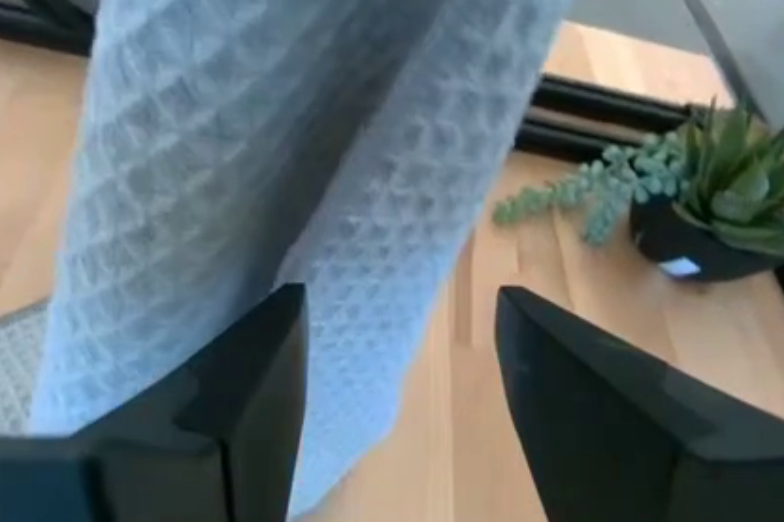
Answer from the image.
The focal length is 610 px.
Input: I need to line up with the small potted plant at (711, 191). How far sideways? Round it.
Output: About 20 centimeters to the right, I think.
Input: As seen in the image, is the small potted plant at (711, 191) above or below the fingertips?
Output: The small potted plant at (711, 191) appears above the fingertips in the image.
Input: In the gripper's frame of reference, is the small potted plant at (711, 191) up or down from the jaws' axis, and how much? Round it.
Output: The TCP, moving up or down in the gripper frame to center on the small potted plant at (711, 191), needs to go 5 centimeters down.
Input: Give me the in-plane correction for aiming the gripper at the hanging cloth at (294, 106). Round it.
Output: Jog 2 centimeters to the left and 4 centimeters up.
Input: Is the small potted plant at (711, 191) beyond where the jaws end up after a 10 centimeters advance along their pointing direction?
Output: yes
